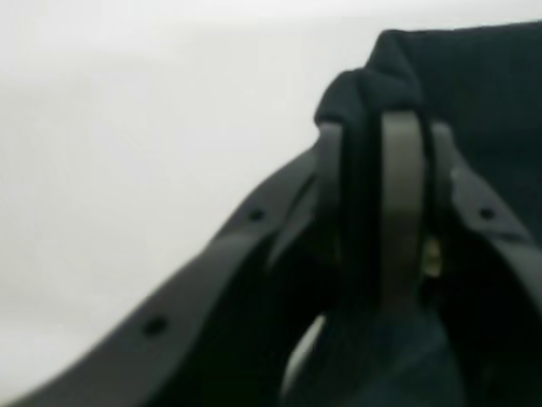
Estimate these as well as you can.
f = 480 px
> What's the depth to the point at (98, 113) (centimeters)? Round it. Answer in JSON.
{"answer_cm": 19}
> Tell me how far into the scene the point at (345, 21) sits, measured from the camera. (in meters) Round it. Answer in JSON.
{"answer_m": 0.17}
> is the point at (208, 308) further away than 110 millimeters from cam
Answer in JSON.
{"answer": false}
